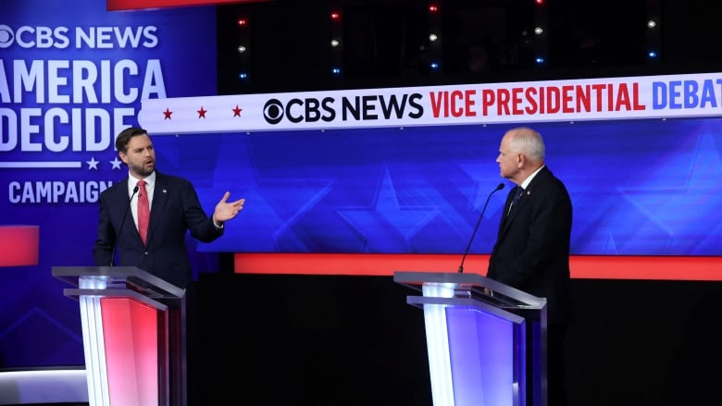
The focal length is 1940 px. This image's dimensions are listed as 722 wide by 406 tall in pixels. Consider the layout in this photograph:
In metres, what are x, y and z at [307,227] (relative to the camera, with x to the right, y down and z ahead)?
(-0.29, 0.13, 10.66)

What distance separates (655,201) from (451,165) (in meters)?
1.19

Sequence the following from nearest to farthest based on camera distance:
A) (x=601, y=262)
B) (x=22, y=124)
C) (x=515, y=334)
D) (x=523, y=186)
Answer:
(x=515, y=334) → (x=523, y=186) → (x=601, y=262) → (x=22, y=124)

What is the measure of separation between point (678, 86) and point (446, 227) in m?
1.52

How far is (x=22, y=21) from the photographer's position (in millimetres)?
11914

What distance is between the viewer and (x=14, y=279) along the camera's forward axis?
11961 mm

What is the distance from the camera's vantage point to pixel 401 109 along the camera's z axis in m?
10.3

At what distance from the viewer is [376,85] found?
10555 mm

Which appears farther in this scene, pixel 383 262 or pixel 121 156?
pixel 383 262

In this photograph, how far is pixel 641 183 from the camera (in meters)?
9.64

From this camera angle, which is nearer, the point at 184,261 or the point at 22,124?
the point at 184,261

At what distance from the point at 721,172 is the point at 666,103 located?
0.44m

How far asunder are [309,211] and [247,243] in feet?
1.38

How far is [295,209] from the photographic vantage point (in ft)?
35.1

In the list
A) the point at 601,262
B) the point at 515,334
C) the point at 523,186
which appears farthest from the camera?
the point at 601,262

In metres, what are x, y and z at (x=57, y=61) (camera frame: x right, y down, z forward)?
(-1.85, -0.87, 11.84)

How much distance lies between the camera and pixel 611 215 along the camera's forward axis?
973cm

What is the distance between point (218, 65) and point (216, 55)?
0.10 metres

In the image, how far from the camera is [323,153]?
420 inches

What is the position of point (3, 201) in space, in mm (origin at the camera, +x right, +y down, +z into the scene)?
(-2184, -11, 11820)

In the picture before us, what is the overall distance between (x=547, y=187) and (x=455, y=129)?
3.03 metres

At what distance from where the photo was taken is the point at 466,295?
6.00 m
